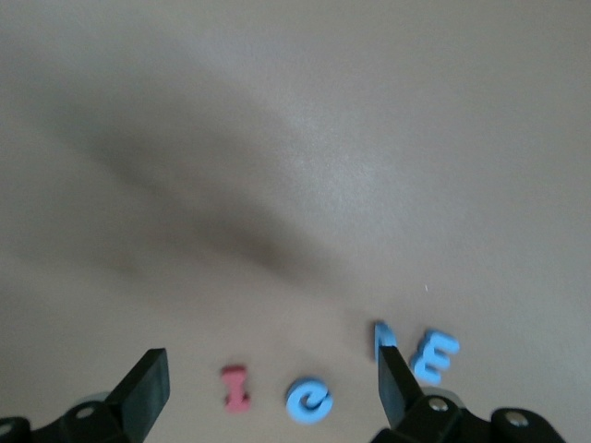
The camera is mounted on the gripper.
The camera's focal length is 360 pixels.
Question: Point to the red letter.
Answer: column 237, row 389

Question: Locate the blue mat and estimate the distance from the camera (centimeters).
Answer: This image doesn't seem to have a blue mat in it.

